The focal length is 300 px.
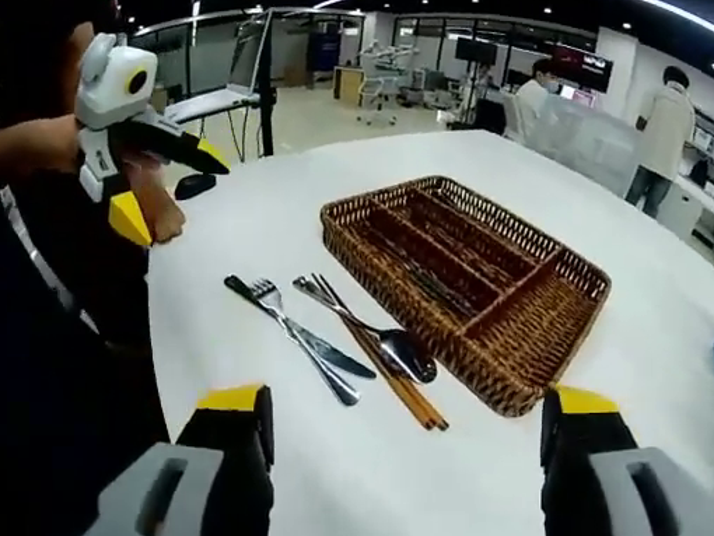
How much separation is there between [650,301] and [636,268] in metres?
0.113

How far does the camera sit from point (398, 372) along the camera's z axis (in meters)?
0.287

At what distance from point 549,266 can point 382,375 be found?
11.23 inches

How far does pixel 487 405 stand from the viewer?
247mm

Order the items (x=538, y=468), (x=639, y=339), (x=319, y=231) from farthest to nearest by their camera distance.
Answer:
1. (x=319, y=231)
2. (x=639, y=339)
3. (x=538, y=468)

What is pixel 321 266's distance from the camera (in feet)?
1.430

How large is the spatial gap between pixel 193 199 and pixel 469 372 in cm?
71.5

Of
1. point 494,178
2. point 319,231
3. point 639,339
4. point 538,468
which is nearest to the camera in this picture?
point 538,468

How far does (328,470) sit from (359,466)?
0.027m

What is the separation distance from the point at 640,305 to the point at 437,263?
37.7cm

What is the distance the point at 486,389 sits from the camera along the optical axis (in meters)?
0.244

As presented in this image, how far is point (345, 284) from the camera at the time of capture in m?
0.403

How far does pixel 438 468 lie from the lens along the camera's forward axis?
0.206m

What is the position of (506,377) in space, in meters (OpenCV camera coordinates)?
(0.127, 0.098, 0.222)

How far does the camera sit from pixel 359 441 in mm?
233

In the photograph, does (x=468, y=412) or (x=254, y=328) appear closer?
(x=468, y=412)

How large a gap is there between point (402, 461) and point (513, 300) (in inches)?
9.13

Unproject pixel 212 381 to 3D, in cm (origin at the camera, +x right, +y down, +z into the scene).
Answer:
(-16.3, 12.3, 28.0)

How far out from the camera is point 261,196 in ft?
2.111

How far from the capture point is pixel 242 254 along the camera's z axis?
46.4 cm

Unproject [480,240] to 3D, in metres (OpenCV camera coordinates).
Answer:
(0.189, -0.043, 0.422)

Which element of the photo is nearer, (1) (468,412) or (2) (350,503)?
(2) (350,503)

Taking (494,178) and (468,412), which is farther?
(494,178)
